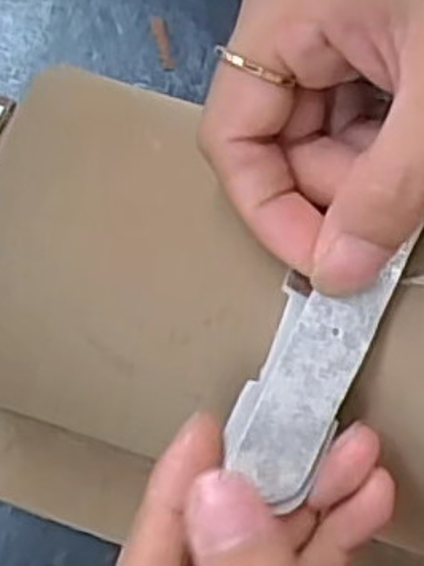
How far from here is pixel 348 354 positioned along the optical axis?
225 millimetres

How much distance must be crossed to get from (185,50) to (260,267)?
17.9 cm

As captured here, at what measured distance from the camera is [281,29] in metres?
0.202

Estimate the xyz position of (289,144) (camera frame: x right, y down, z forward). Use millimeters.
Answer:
(19, -34, 227)

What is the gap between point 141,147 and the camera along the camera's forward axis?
0.241m

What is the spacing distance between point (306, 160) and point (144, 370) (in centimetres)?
7.1

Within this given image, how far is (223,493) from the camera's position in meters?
0.198

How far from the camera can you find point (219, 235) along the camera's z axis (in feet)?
0.759

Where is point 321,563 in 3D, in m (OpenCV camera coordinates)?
(0.027, 0.069, 0.234)

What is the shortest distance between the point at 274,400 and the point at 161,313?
39 mm

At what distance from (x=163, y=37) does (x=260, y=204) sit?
0.617 ft

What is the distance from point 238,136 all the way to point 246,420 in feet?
0.219

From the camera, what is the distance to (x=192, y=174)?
23.4 centimetres

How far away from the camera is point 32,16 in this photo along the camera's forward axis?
385 millimetres

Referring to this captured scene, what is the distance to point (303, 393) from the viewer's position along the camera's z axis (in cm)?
22.2

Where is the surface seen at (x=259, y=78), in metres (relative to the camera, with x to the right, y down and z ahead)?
(0.011, -0.046, 0.208)

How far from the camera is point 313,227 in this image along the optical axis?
0.220 meters

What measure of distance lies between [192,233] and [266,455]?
0.186 ft
